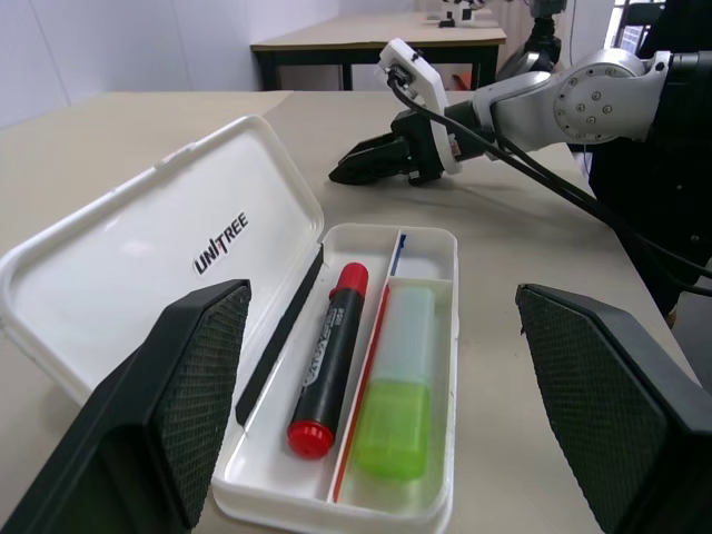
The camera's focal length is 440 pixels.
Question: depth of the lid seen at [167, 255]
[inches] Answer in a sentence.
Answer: The camera sees the lid seen at [167, 255] at a depth of 7.0 in.

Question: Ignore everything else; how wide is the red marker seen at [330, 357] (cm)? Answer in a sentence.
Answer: The red marker seen at [330, 357] has a width of 1.8 cm.

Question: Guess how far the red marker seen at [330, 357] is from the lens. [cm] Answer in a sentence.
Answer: The range from the camera to the red marker seen at [330, 357] is 20.6 cm.

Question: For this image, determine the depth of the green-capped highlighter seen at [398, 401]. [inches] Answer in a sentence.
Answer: The green-capped highlighter seen at [398, 401] has a depth from the camera of 7.3 in.

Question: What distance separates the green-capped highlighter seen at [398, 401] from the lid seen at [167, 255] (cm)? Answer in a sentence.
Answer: As the crow flies, the green-capped highlighter seen at [398, 401] to the lid seen at [167, 255] is 11.3 cm.

